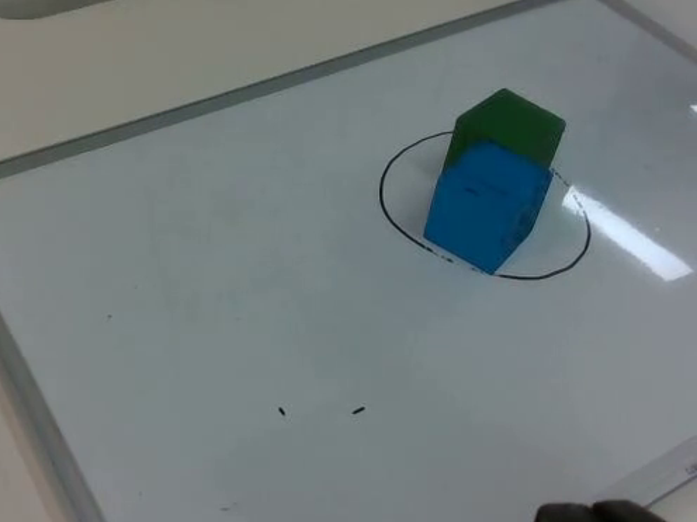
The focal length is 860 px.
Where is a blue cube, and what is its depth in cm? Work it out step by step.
Pixel: (489, 195)
Edges: (459, 256), (511, 152)
Size in the image = √((511 − 459)² + (256 − 152)²) = 116 px
Physical size ≈ 6.7 cm
Depth = focal length × physical size ÷ size in the image = 860 × 6.7 ÷ 116 = 49.7 cm
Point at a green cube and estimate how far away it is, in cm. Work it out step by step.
Pixel: (507, 121)
Edges: (454, 128), (564, 128)
Size in the image = 564 − 454 = 110 px
Physical size ≈ 6.6 cm
Depth = focal length × physical size ÷ size in the image = 860 × 6.6 ÷ 110 = 51.6 cm
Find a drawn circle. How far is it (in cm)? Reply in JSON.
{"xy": [411, 237], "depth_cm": 54.1}
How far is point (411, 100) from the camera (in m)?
0.635
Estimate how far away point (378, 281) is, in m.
0.516
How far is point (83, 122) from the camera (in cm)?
60.9
